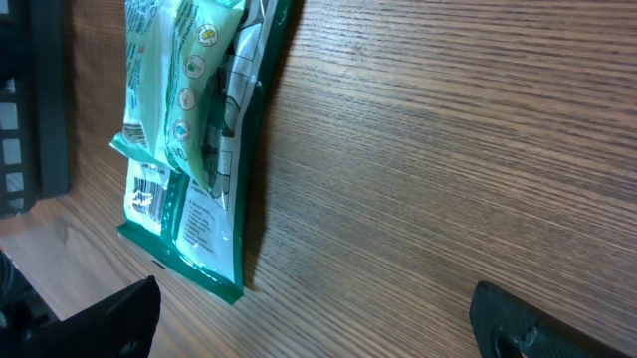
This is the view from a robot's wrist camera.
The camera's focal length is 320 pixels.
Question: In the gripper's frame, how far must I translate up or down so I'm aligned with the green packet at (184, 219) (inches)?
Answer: Down 2.4 in

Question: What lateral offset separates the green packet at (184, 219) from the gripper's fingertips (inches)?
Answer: Left 4.0 in

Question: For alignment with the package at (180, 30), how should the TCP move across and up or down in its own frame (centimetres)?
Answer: Left 7.6 cm and up 7.2 cm

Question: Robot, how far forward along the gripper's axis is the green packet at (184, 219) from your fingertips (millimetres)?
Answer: 139 mm

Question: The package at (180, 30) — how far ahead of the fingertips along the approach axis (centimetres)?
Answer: 12.6 cm

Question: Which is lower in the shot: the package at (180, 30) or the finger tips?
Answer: The finger tips

